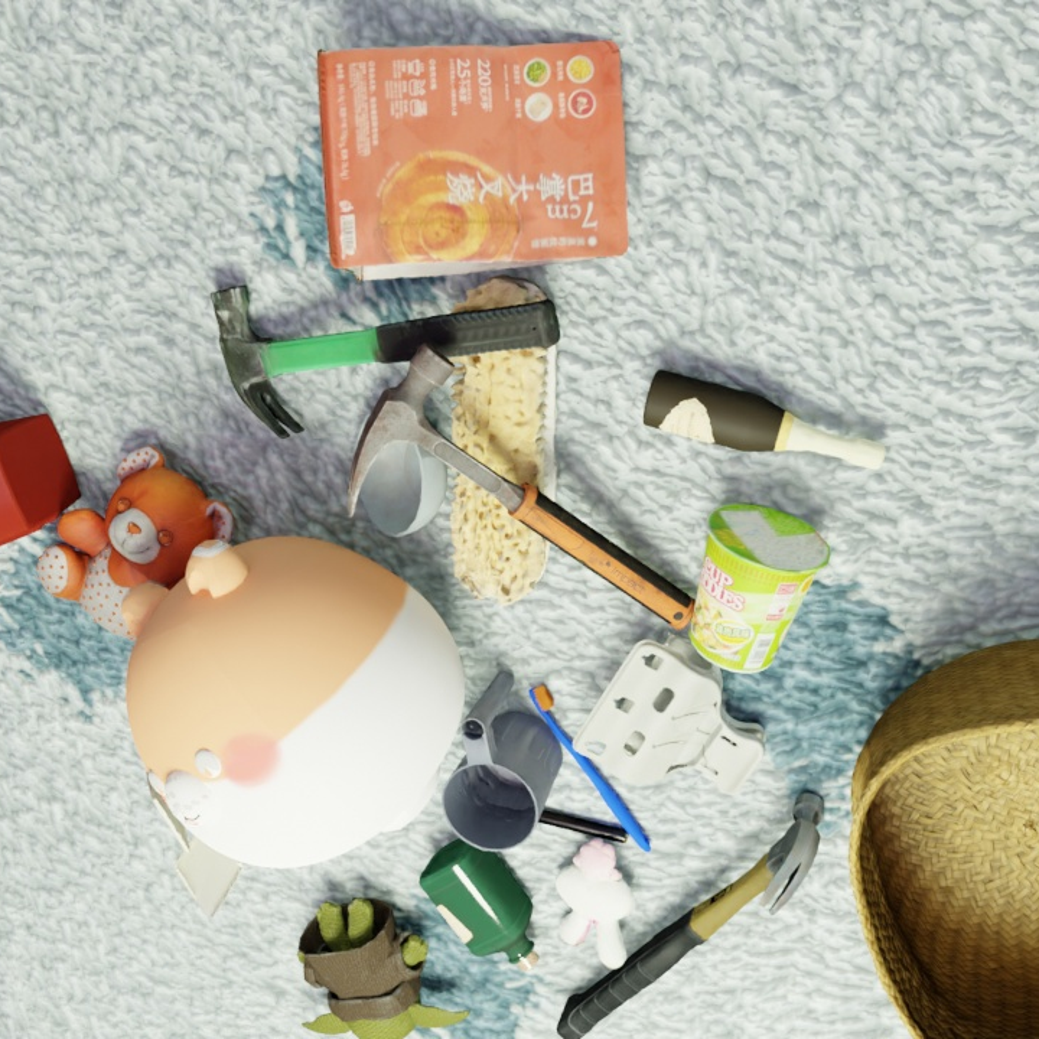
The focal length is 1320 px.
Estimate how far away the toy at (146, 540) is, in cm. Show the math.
Edge pixels: (64, 600), (189, 477)
True size ≈ 15.5 cm
Size in pixels = sqrt((189 - 64)^2 + (600 - 477)^2) = 175 px
Depth = focal length * true size / size in pixels = 1320 * 15.5 / 175 = 116.9 cm
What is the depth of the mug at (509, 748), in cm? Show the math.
Edge pixels: (530, 699), (471, 845)
True size ≈ 13.5 cm
Size in pixels = sqrt((530 - 471)^2 + (845 - 699)^2) = 157 px
Depth = focal length * true size / size in pixels = 1320 * 13.5 / 157 = 113.5 cm
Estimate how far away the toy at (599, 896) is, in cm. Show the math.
Edge pixels: (598, 839), (607, 968)
True size ≈ 11.7 cm
Size in pixels = sqrt((607 - 598)^2 + (968 - 839)^2) = 129 px
Depth = focal length * true size / size in pixels = 1320 * 11.7 / 129 = 119.7 cm
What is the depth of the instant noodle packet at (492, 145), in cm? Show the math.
Edge pixels: (323, 158), (626, 160)
True size ≈ 22.7 cm
Size in pixels = sqrt((626 - 323)^2 + (160 - 158)^2) = 303 px
Depth = focal length * true size / size in pixels = 1320 * 22.7 / 303 = 98.9 cm
